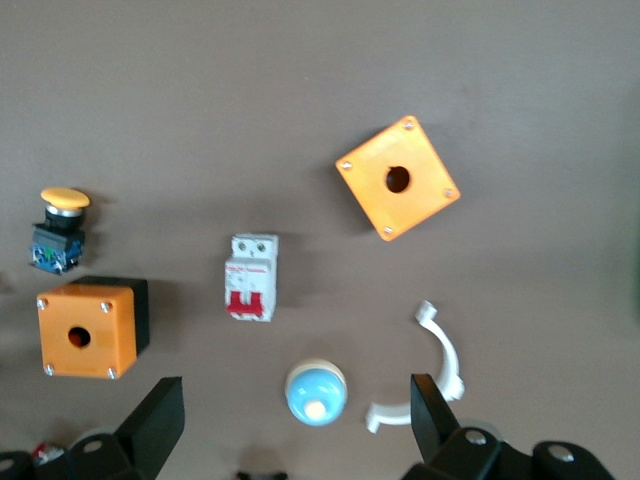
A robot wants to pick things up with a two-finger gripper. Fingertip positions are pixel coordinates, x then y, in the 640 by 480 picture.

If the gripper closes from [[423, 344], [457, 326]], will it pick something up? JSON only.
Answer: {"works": true}

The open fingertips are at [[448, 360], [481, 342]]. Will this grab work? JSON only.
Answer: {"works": false, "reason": "finger_hits_object"}

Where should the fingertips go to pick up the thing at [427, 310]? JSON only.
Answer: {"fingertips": [[430, 353], [460, 342]]}

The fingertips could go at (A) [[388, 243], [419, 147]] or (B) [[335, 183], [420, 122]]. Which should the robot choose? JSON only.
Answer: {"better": "B", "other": "finger_hits_object"}

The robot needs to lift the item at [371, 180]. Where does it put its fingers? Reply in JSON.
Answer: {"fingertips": [[349, 206], [436, 150]]}

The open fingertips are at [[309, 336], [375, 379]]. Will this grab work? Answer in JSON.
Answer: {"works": false, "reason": "misses"}

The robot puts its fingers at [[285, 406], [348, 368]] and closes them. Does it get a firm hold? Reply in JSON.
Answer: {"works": true}

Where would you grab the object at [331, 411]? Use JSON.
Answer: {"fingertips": [[276, 385], [355, 391]]}

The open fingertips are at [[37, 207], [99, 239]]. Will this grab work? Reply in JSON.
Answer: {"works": true}

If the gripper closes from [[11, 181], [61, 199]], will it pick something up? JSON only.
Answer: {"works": false, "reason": "finger_hits_object"}

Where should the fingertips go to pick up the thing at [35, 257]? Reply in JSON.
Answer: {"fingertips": [[39, 219], [94, 238]]}

